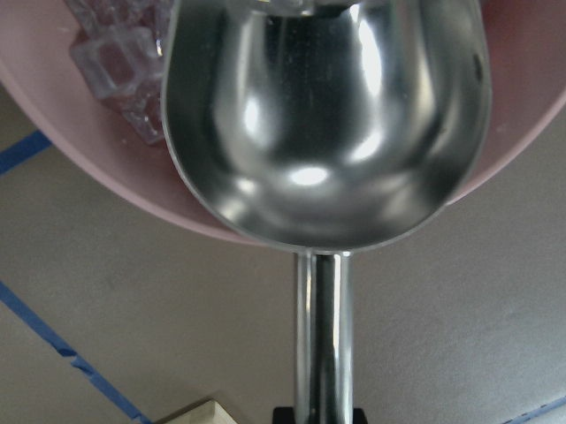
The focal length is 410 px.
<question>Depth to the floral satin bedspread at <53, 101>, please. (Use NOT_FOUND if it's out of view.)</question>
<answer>NOT_FOUND</answer>
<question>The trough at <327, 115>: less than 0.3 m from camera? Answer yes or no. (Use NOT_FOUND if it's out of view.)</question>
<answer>Yes.</answer>
